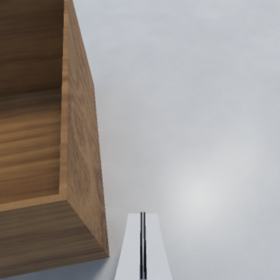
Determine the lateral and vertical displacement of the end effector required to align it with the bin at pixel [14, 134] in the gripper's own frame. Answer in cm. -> 10.0 to the left, then 2.9 up
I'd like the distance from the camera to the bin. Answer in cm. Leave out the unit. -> 18.7
